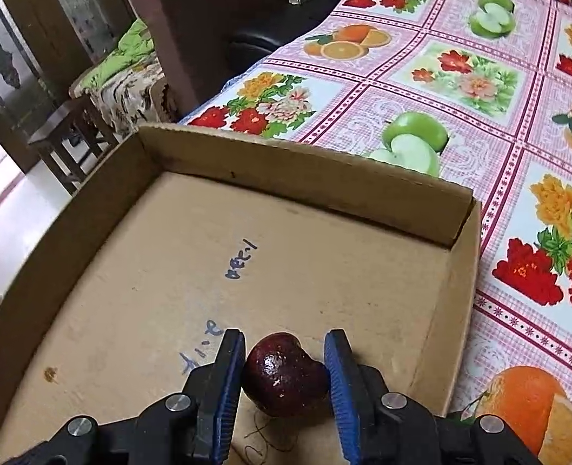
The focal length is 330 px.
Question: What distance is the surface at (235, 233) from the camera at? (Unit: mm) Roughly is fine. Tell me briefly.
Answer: The estimated depth of the surface at (235, 233) from the camera is 174 mm.

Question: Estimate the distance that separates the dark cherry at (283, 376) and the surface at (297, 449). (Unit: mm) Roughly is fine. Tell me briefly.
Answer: Going straight from the dark cherry at (283, 376) to the surface at (297, 449) covers 35 mm.

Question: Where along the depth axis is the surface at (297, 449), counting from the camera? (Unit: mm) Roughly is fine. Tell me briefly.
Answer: From where the picture was taken, the surface at (297, 449) is about 108 mm away.

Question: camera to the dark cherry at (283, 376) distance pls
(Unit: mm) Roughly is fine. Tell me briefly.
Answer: The dark cherry at (283, 376) has a depth from the camera of 103 mm.

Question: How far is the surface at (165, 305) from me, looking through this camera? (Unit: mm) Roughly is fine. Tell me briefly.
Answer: The camera sees the surface at (165, 305) at a depth of 156 mm.

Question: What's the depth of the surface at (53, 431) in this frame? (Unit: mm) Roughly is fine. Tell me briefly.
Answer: The z-distance from the camera to the surface at (53, 431) is 120 mm.

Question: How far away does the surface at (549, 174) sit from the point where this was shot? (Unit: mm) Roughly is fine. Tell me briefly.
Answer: The camera sees the surface at (549, 174) at a depth of 158 mm.

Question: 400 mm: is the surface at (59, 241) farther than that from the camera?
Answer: Nope

